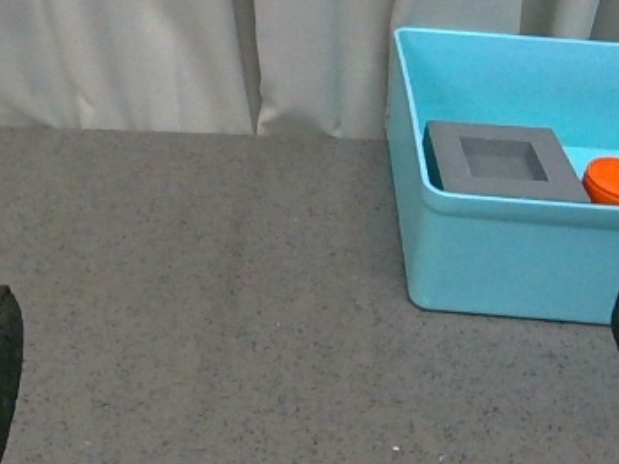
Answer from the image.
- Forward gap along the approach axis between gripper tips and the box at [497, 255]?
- 27.0 cm
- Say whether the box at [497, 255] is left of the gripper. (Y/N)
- N
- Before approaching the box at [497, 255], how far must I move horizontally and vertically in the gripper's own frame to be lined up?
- 14.7 cm to the right, then 19.3 cm down
